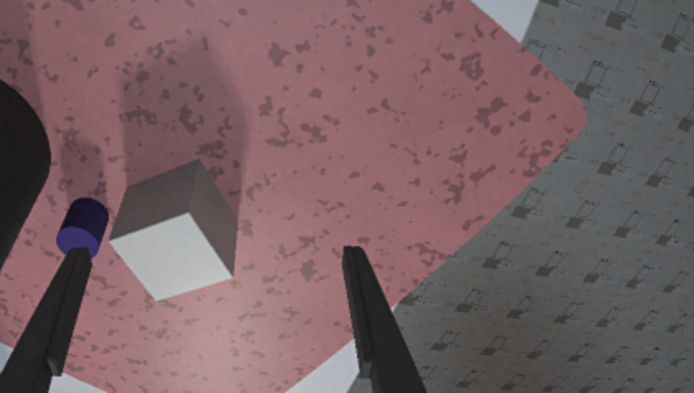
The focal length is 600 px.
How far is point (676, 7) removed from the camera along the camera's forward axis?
1141mm

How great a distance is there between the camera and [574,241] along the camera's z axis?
1517mm

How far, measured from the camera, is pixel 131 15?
0.22 meters

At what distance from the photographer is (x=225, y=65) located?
0.24 meters

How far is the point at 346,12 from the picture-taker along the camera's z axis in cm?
23.3

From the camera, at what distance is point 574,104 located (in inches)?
10.65

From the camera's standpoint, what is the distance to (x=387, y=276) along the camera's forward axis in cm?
32.5

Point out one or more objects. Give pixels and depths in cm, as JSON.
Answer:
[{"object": "cap", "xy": [83, 225], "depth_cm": 25.8}, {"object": "cube", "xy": [175, 232], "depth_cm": 24.0}]

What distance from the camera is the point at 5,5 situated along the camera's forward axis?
211mm
